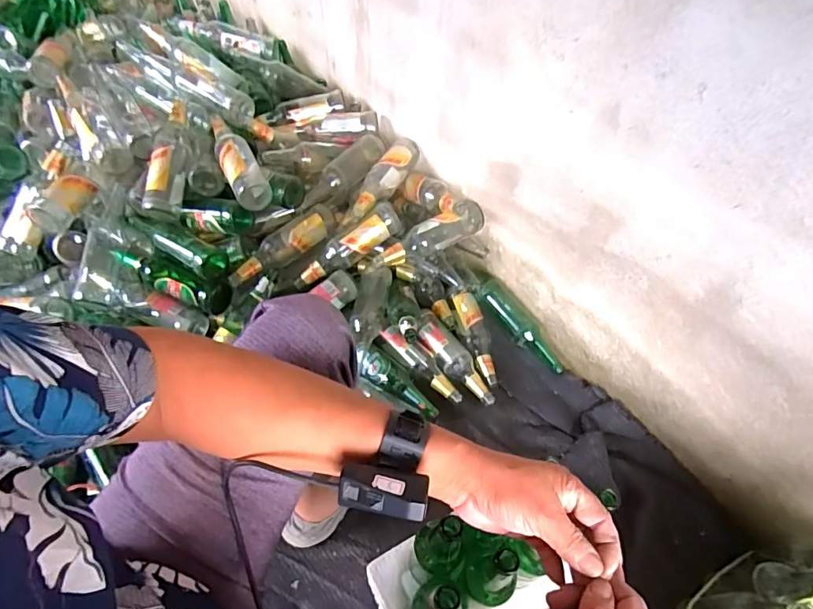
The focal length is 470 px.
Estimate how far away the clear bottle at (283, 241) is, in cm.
101.6
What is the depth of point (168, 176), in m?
0.913
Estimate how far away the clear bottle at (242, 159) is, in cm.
94.3
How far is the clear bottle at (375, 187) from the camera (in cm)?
106.1
